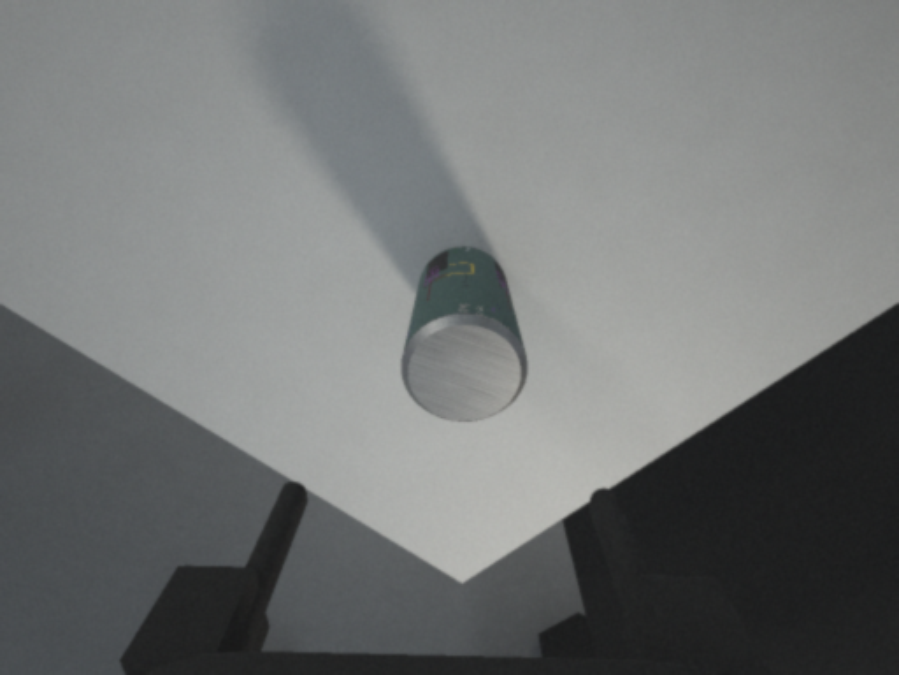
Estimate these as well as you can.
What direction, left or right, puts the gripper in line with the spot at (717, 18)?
Confirmed: right.
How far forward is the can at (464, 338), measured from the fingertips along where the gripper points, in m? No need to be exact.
Approx. 0.10 m.
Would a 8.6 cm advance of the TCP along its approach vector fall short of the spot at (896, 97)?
yep
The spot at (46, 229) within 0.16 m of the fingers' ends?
nope
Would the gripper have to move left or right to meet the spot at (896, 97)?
Right, that's it.
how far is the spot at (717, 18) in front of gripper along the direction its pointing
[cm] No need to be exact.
Around 21 cm to go.
